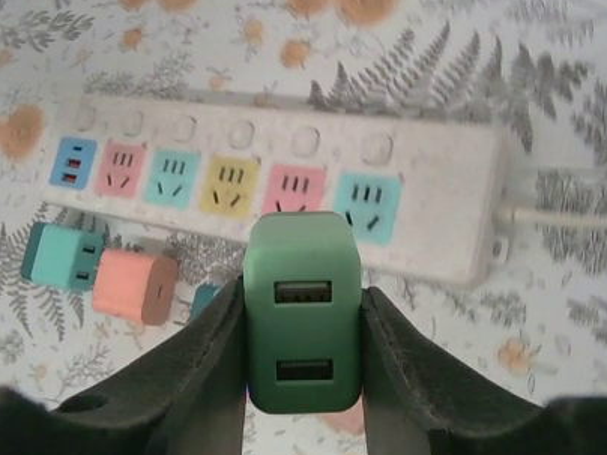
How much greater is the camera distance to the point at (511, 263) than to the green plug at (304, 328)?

by 17.0cm

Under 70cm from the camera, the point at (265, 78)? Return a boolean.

True

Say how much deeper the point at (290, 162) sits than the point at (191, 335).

I'd say 21.8cm.

